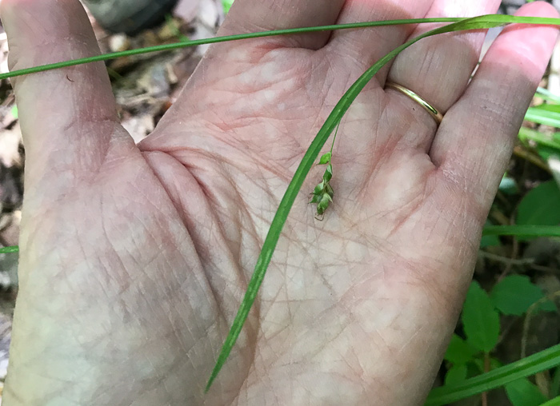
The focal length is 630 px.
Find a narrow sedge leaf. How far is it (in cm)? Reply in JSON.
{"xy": [314, 155], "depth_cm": 15.6}
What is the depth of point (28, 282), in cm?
17.3
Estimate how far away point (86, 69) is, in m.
0.185
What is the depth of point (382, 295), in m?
0.190
